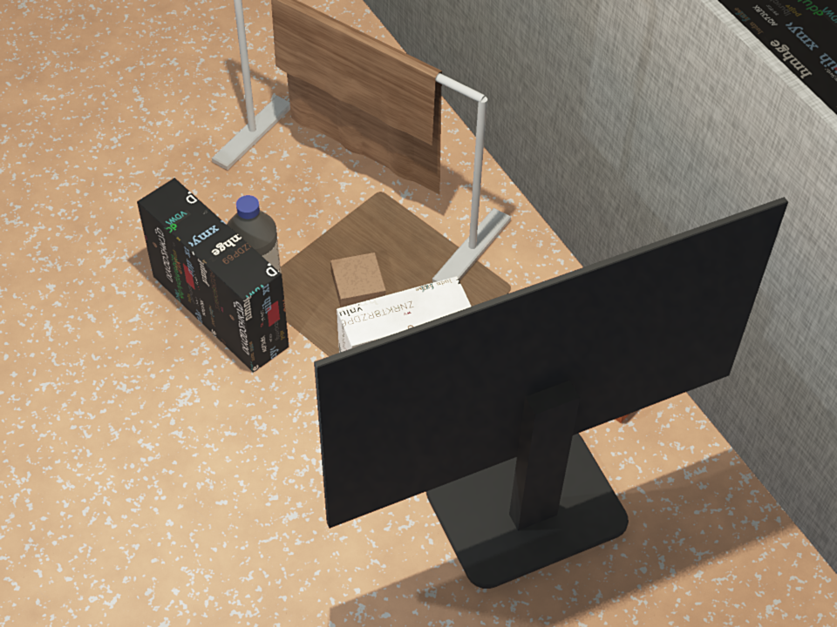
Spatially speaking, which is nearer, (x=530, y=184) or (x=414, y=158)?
(x=414, y=158)

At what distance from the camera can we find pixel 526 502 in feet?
5.632

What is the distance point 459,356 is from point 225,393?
544 mm

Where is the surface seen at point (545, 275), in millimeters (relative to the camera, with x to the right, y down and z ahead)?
(180, -54, 2023)

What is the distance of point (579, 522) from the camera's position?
1.780 m

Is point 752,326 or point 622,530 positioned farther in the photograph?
point 752,326

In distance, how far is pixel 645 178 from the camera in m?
2.298

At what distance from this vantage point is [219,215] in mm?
2080

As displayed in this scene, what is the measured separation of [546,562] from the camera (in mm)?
1746

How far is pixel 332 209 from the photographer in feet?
6.857

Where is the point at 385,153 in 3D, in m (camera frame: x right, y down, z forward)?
(-0.046, -0.227, 2.027)

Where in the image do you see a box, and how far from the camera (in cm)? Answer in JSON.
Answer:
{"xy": [357, 279], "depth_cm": 197.9}

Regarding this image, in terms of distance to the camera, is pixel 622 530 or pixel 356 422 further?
pixel 622 530

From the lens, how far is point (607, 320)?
1516 millimetres

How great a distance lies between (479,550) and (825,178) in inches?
26.35

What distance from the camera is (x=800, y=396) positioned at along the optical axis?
215.2cm

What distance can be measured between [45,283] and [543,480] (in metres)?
0.778

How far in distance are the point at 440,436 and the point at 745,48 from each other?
734 millimetres
